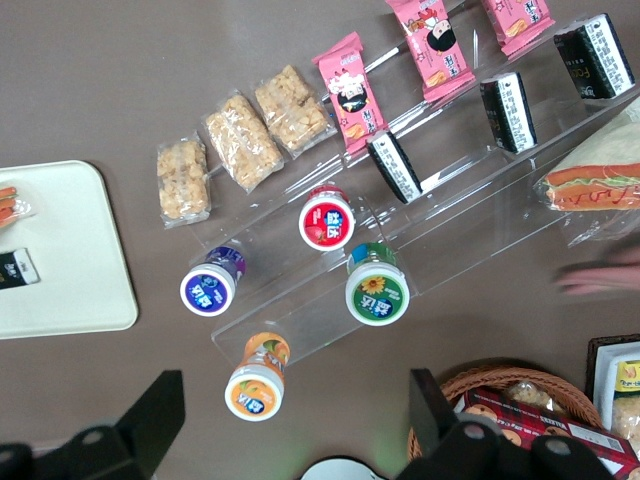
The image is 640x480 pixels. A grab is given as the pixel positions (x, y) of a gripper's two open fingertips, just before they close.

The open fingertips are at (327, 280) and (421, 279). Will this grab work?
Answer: Yes

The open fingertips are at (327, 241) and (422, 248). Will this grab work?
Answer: No

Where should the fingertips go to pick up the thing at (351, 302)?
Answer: [[334, 291], [415, 275]]

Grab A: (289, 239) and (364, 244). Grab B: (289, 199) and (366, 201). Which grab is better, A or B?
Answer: B

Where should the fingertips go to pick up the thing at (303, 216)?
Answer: [[298, 242], [357, 189]]

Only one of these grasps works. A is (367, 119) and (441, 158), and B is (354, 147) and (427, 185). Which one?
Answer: B

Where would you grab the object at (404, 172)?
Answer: [[371, 178], [413, 152]]

